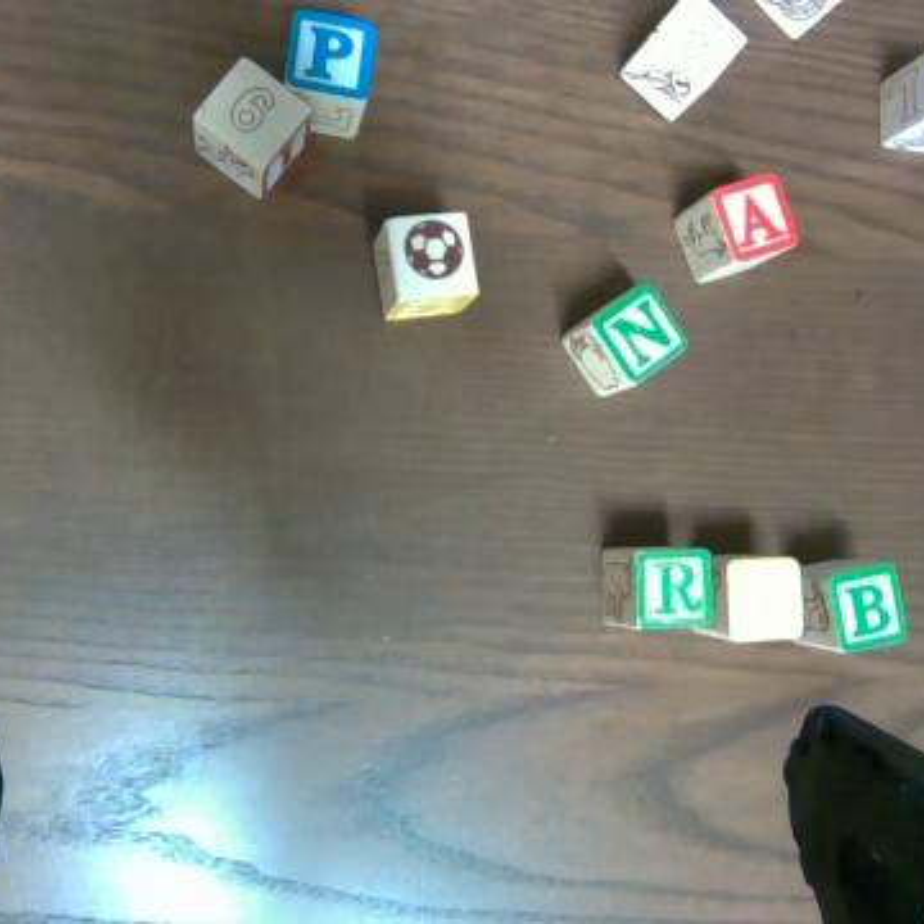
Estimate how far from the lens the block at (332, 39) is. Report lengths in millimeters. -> Around 295 mm.
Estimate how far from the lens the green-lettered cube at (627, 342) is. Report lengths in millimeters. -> Around 305 mm.
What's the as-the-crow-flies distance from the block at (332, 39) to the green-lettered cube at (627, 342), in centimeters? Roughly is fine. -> Somewhere around 15 cm.
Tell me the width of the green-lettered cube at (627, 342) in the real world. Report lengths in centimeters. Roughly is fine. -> Somewhere near 4 cm.
